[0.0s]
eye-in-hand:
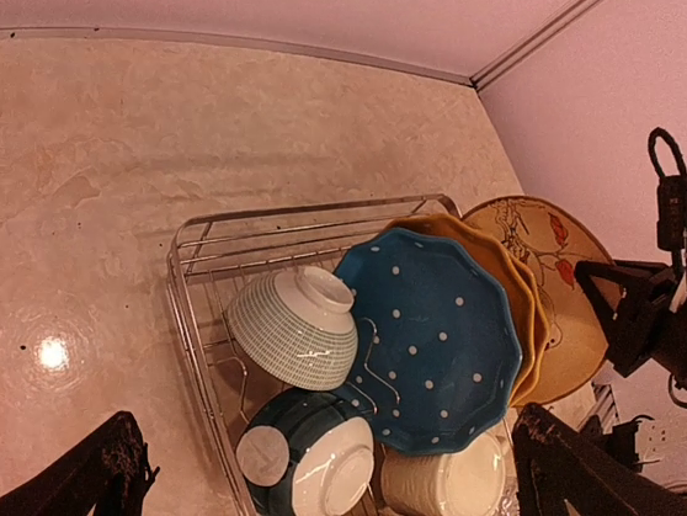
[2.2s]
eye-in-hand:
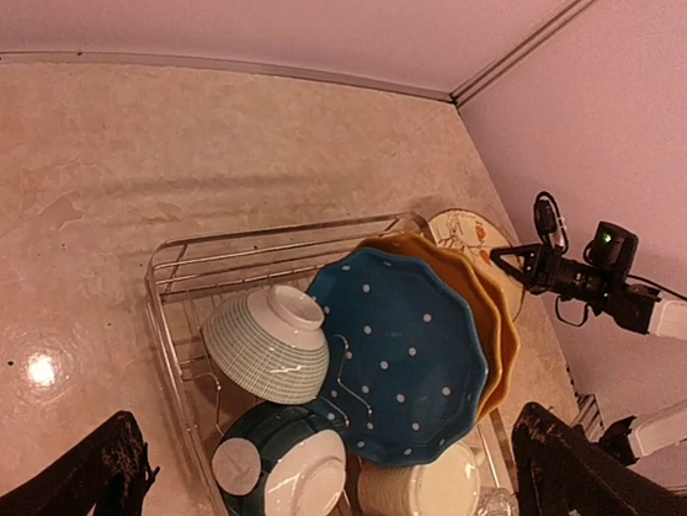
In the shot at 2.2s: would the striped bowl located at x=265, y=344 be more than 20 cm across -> No.
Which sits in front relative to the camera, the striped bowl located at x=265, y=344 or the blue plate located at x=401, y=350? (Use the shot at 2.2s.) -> The striped bowl.
